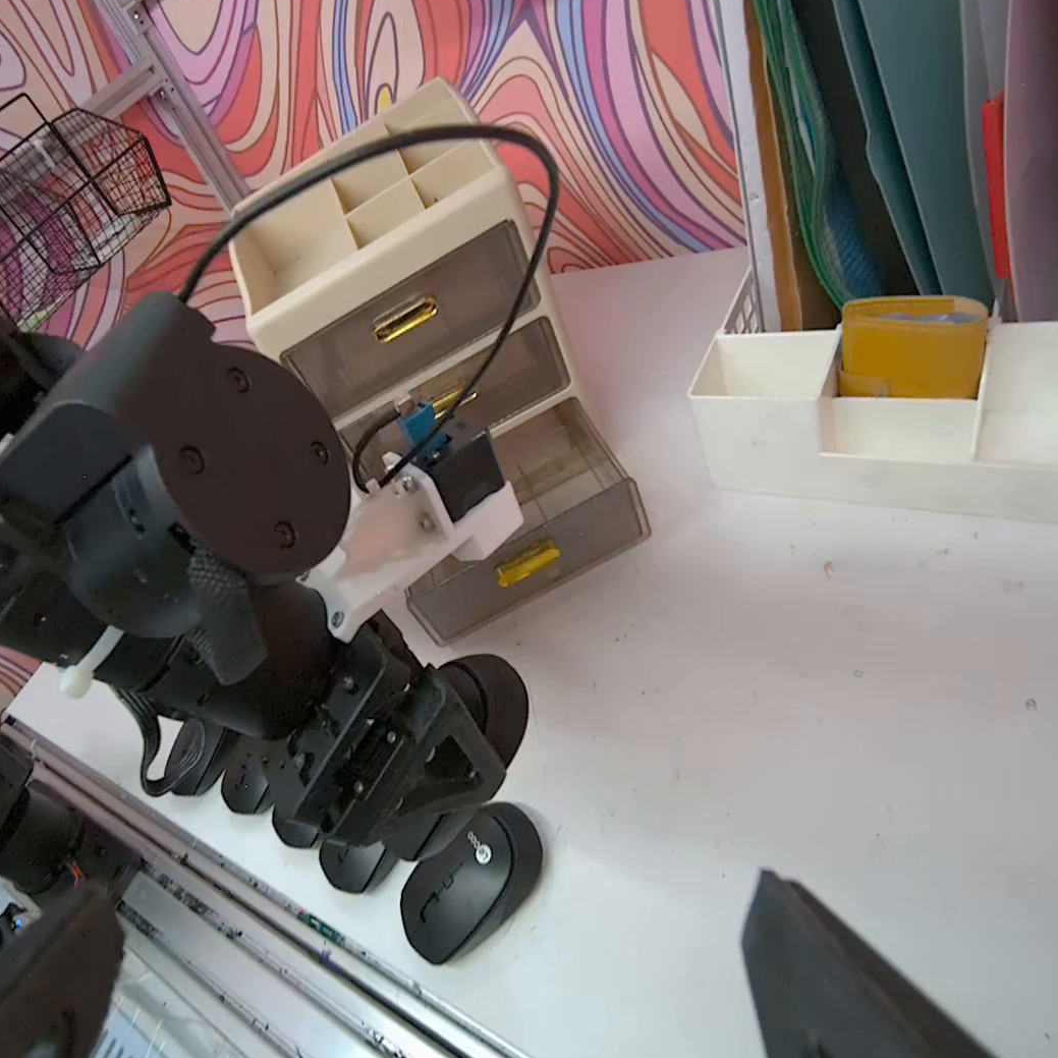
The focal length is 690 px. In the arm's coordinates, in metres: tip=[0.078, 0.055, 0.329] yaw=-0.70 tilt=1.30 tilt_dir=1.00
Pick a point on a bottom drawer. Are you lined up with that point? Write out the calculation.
Bottom drawer: at (586, 520)
Spot straight below the gripper: below the image
Gap right in the image ≈ -0.003 m
Gap up in the image ≈ 0.342 m
Image right, in the arm's axes = (cos(yaw), sin(yaw)) = (cos(-0.70), sin(-0.70)) = (0.765, -0.644)
Image up, in the arm's axes = (-sin(yaw), cos(yaw)) = (0.644, 0.765)
Move = gap right × image right + gap up × image up = -0.003 × (0.765, -0.644) + 0.342 × (0.644, 0.765) = (0.218, 0.264) m
New position = tip + move = (0.078, 0.055) + (0.218, 0.264) = (0.296, 0.319) m
Length of the move = √(0.218² + 0.264²) = 0.342 m
Lined up (within 0.02 m)? 0.342 ≥ 0.02, so no
